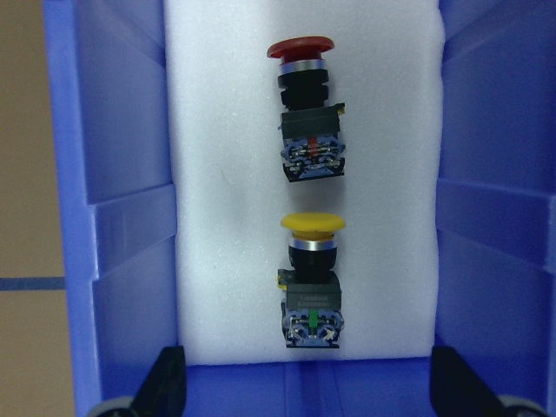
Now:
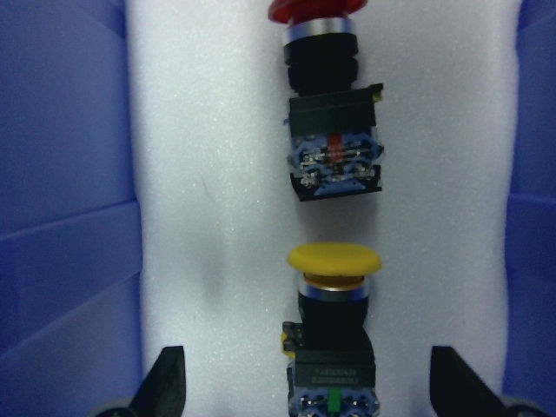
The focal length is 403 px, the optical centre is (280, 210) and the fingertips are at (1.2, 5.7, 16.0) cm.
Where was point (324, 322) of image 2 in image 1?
[306, 265]
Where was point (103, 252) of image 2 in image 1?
[153, 219]
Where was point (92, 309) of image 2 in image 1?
[143, 260]
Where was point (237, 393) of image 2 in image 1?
[245, 322]
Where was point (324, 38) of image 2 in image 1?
[305, 73]
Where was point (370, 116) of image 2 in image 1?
[336, 125]
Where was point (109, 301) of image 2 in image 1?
[154, 255]
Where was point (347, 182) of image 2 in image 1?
[321, 169]
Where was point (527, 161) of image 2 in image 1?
[450, 155]
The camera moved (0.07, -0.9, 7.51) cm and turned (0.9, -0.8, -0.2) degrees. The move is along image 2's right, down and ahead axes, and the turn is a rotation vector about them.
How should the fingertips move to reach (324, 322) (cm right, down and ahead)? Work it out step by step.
Match in image 1: (306, 265)
Lens distortion: small
Corrected for the turn = (306, 265) rotated by (-0.9, 0.8, 0.2) degrees = (312, 272)
Shift in y = 272 - 322 = -50 px
Pixels from centre = 272 - 210 = 62 px
Depth = (focal length * move down - pixels from centre * move ahead) / shift = (403 * (-0.9) - 62 * 7.51) / (-50) = (-362.7 - 465.62) / (-50) = -828.32 / (-50) = 16.6 cm
Right of the camera = (x - centre x) * depth / focal length = (324 - 280) * 16.6 / 403 = 1.8 cm
Down from the camera = (y - centre y) * depth / focal length = (322 - 210) * 16.6 / 403 = 4.6 cm
From the fingertips = (right, down, depth) - fingertips = (1.8, 4.6, 16.6) - (1.2, 5.7, 16.0) = (0.6, -1.1, 0.6) cm
If I closed now, would that point be between the fingertips? maybe
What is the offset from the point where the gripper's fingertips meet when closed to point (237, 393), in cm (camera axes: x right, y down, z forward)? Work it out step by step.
Match in image 1: (245, 322)
Lens distortion: small
Corrected for the turn = (245, 322) rotated by (-0.9, 0.8, 0.2) degrees = (250, 329)
Shift in y = 329 - 393 = -64 px
Pixels from centre = 329 - 210 = 119 px
Depth = (focal length * move down - pixels from centre * move ahead) / shift = (403 * (-0.9) - 119 * 7.51) / (-64) = (-362.7 - 893.69) / (-64) = -1256.39 / (-64) = 19.6 cm
Right of the camera = (x - centre x) * depth / focal length = (237 - 280) * 19.6 / 403 = -2.1 cm
Down from the camera = (y - centre y) * depth / focal length = (393 - 210) * 19.6 / 403 = 8.9 cm
From the fingertips = (right, down, depth) - fingertips = (-2.1, 8.9, 19.6) - (1.2, 5.7, 16.0) = (-3.3, 3.2, 3.6) cm
If I closed now, would that point be between the fingertips? no
